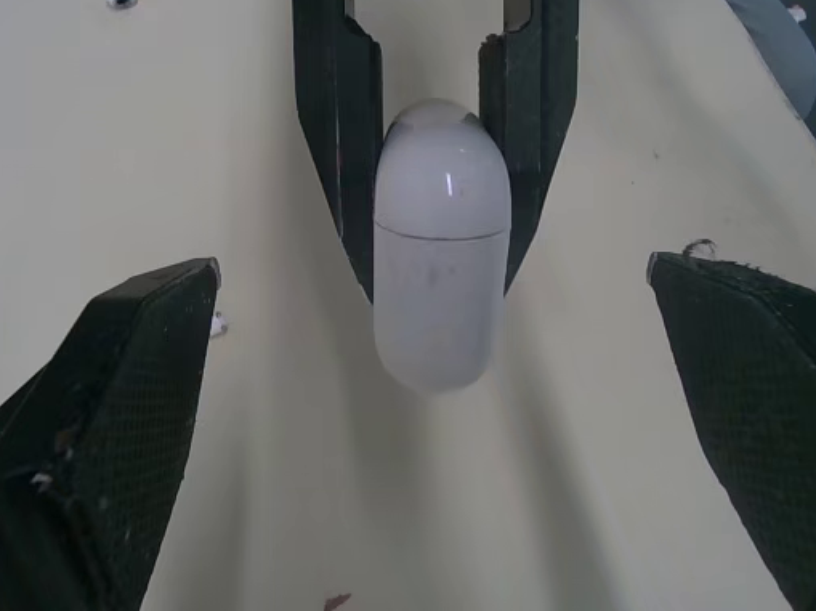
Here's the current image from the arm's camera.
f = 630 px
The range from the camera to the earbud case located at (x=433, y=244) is 0.092 m.
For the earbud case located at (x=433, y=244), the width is 0.021 m.
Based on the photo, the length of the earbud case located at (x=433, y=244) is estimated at 0.051 m.
